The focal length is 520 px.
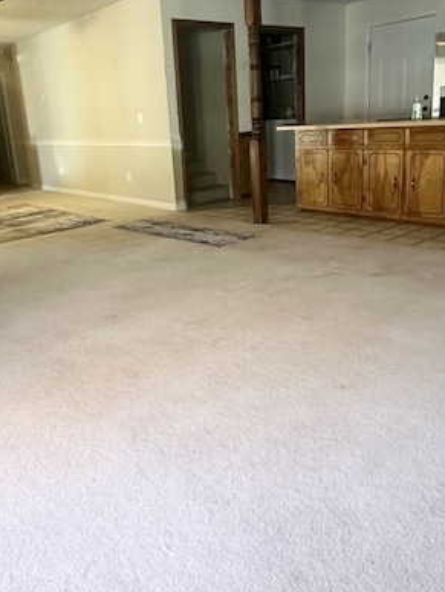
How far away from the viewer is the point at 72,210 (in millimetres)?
6540

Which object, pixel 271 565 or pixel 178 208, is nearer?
pixel 271 565

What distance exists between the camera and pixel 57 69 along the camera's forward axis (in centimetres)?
739

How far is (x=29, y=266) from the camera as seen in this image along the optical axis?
4.00 metres

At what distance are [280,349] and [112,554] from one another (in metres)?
1.27

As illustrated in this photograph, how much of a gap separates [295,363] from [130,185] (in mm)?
5026

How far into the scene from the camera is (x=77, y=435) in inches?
72.4

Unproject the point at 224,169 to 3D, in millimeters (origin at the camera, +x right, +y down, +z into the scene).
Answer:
(-6, -1790, 7080)

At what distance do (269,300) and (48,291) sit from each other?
147 cm

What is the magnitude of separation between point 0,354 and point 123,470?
1.17 m

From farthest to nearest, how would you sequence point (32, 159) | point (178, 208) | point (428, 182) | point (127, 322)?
point (32, 159) → point (178, 208) → point (428, 182) → point (127, 322)

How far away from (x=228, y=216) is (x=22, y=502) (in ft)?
14.4

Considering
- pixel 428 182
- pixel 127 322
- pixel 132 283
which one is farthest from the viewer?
pixel 428 182

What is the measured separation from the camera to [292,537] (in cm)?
139

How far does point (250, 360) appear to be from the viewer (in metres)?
2.33

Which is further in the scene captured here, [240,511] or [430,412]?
[430,412]

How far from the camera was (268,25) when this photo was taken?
6312mm

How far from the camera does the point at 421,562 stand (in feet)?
4.31

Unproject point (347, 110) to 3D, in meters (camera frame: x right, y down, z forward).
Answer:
(1.82, -2.76, 7.56)

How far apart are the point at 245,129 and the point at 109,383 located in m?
4.88

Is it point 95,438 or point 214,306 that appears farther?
point 214,306

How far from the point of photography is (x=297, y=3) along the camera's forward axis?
6527mm

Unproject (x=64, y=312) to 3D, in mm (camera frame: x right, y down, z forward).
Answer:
(-933, 86, 2989)
